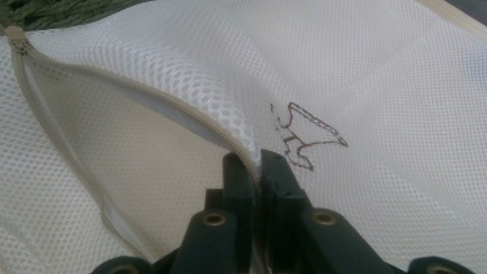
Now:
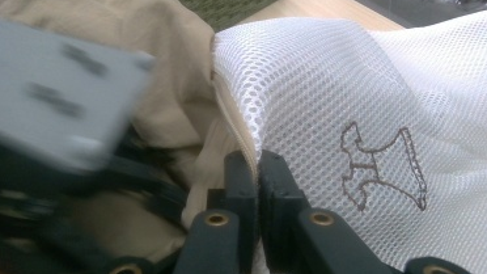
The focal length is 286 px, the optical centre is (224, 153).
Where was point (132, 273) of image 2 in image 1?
on the gripper
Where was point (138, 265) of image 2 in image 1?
on the gripper
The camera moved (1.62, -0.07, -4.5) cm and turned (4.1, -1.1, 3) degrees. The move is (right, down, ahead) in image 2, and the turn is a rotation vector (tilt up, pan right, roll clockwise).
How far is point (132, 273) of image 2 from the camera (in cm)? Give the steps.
Same point in image 1: it moves with the camera, so can't triangulate
Estimated depth ≈ 5.9 cm
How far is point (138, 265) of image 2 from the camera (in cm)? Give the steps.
Same point in image 1: it moves with the camera, so can't triangulate
Estimated depth ≈ 6.0 cm
